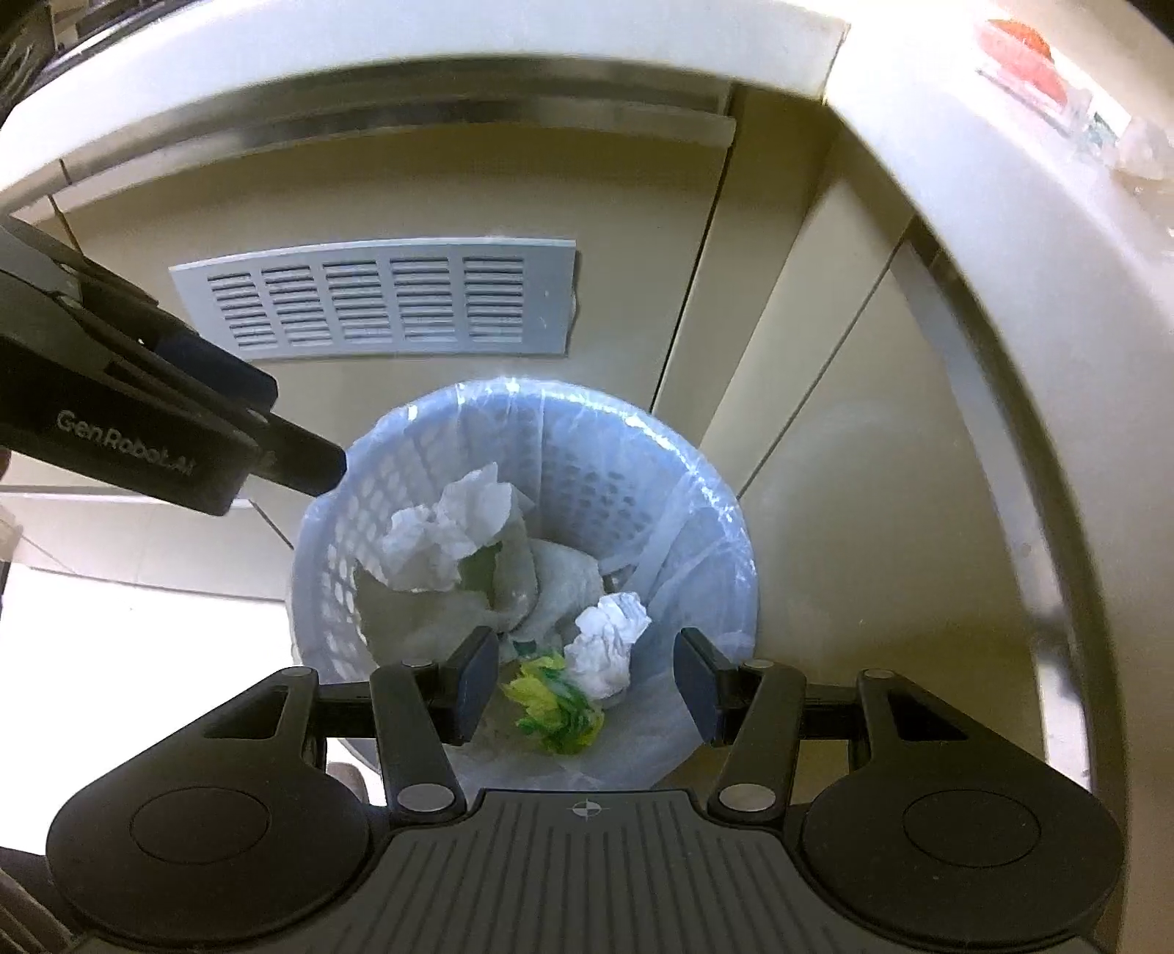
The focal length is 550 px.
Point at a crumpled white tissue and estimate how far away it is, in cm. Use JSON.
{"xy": [447, 539], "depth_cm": 32.4}
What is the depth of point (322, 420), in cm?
35.1
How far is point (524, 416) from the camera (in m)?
0.33
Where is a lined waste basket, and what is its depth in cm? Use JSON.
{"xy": [695, 506], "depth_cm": 30.6}
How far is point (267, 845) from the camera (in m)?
0.04
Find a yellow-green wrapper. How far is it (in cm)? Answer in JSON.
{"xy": [558, 709], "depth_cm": 30.6}
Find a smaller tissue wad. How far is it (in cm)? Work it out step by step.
Location: (610, 647)
Endpoints: (586, 696), (622, 593)
Size in the image = √((622 − 586)² + (696 − 593)²) = 109 px
Actual size ≈ 7.0 cm
Distance = focal length × actual size ÷ size in the image = 550 × 7.0 ÷ 109 = 35.3 cm
